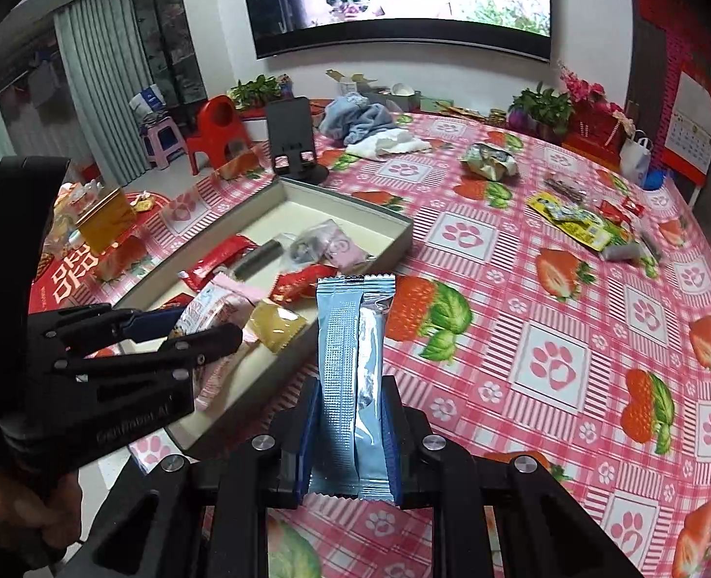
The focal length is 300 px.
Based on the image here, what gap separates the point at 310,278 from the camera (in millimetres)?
261

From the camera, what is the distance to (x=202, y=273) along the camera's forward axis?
29.0 cm

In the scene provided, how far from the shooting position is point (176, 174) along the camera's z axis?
6.795ft

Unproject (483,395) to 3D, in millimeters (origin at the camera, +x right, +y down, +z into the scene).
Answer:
(98, 79, 204)

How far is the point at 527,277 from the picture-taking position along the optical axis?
27.7cm

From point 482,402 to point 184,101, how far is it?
10.319 feet

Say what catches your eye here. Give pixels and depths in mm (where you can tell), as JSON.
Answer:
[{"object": "tray", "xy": [396, 228]}, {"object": "long light blue packet", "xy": [352, 364], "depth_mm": 113}, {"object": "black phone stand", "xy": [293, 140], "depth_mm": 383}, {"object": "crumpled bag", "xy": [491, 162], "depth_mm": 396}]

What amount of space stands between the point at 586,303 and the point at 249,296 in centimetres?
31.4

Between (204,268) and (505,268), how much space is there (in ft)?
1.042

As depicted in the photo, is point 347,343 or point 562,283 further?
point 562,283

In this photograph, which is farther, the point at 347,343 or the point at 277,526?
the point at 277,526

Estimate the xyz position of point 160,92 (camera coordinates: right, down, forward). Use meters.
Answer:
(-1.861, -1.958, 2.006)

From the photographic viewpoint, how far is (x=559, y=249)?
0.300 m

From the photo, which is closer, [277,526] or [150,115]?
[277,526]

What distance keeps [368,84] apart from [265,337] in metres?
1.849

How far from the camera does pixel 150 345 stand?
9.94 inches

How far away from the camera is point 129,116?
1932mm

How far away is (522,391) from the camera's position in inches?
7.89
